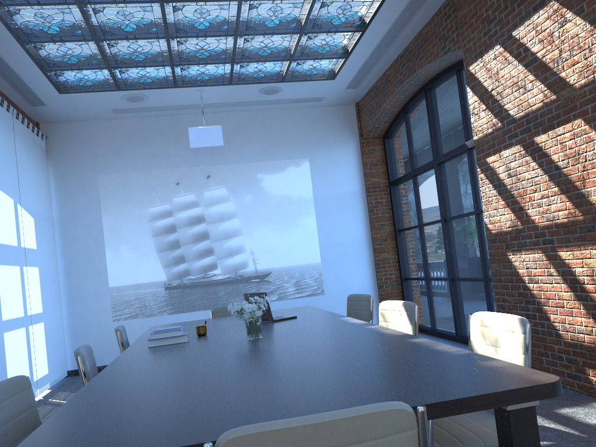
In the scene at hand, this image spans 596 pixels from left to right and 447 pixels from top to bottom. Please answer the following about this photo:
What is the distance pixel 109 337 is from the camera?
26.7ft

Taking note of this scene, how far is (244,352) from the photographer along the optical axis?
3.10m

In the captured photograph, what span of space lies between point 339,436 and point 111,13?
519cm

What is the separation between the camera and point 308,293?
872 centimetres

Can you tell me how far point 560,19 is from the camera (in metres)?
3.95

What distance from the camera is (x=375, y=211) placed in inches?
351

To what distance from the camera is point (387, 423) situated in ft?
4.16

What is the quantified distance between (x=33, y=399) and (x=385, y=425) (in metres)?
1.98

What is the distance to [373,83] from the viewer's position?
8.10m

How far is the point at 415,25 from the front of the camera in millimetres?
6218

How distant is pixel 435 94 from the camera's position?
7.11 metres

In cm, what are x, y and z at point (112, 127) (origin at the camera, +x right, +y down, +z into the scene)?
(-300, -188, 833)

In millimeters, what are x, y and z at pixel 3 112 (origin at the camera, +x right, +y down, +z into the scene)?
(-3662, -1640, 6406)

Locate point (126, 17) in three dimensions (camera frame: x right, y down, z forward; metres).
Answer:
(-1.75, -2.32, 5.28)

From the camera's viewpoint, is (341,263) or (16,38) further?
(341,263)

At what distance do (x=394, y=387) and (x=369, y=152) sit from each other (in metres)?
7.45

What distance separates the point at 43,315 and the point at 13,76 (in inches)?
124

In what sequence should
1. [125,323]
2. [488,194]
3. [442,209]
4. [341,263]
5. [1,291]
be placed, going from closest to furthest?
[488,194]
[1,291]
[442,209]
[125,323]
[341,263]

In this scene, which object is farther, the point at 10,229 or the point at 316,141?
the point at 316,141

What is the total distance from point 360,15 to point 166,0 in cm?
215

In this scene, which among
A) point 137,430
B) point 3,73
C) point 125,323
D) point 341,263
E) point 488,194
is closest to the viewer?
point 137,430

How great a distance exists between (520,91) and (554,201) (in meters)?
1.05

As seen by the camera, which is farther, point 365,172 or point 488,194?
point 365,172
